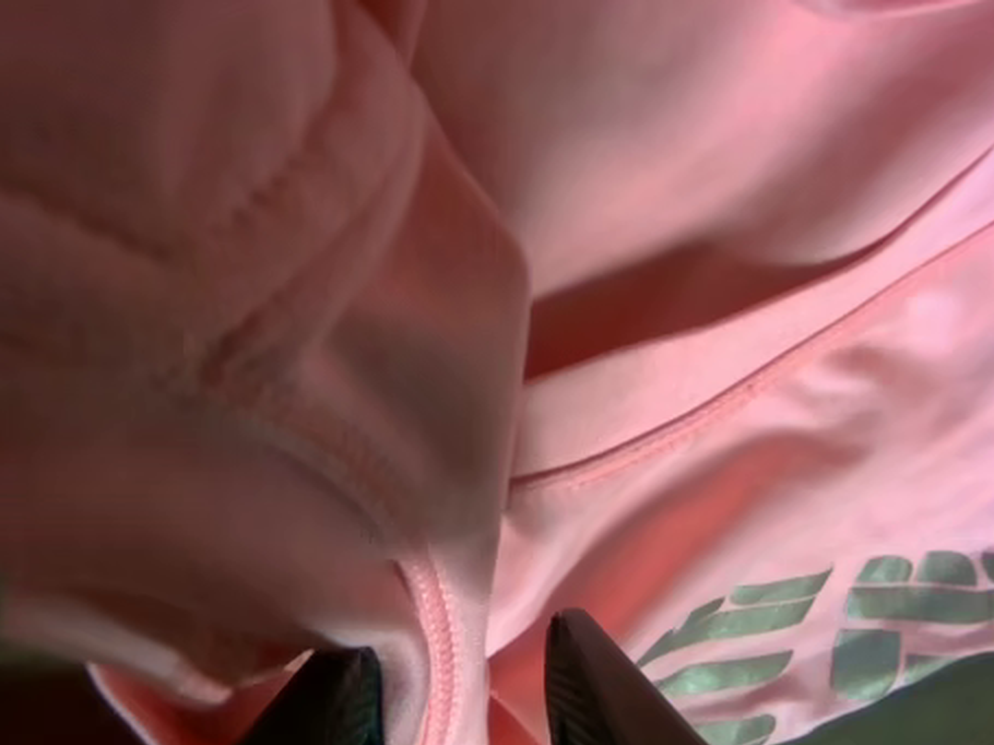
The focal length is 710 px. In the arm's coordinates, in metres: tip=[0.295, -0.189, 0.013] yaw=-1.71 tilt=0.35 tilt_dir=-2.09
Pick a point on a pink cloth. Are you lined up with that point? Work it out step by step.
Pink cloth: pixel (383, 324)
Where the gripper would land: (445, 604)
Offset right in the image ~ -0.005 m
Offset up in the image ~ 0.042 m
Image right, in the arm's axes = (cos(yaw), sin(yaw)) = (cos(-1.71), sin(-1.71)) = (-0.139, -0.990)
Image up, in the arm's axes = (-sin(yaw), cos(yaw)) = (0.990, -0.139)
Move = offset right * image right + offset up * image up = -0.005 * (-0.139, -0.990) + 0.042 * (0.990, -0.139) = (0.042, -0.001) m
Target = tip + move = (0.295, -0.189) + (0.042, -0.001) = (0.337, -0.190) m
Distance to move = sqrt(0.042**2 + (-0.001)**2) = 0.042 m
Lined up (within 0.02 m)? 0.042 >= 0.02, so no
